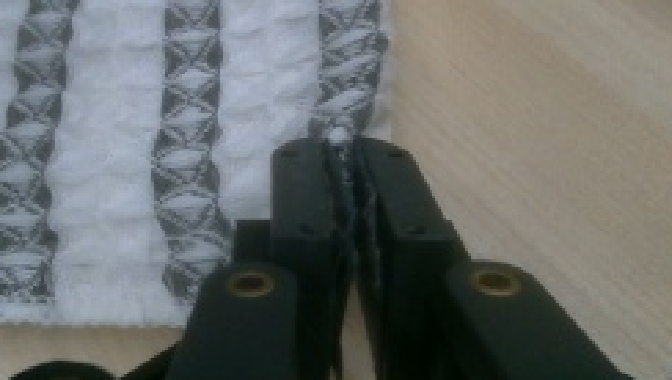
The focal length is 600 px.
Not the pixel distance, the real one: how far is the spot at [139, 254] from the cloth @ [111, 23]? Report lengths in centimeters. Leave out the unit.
6.6
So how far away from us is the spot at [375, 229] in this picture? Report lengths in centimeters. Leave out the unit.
8.1
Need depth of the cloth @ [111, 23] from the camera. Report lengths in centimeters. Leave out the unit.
13.4
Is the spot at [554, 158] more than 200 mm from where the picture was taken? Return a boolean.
False
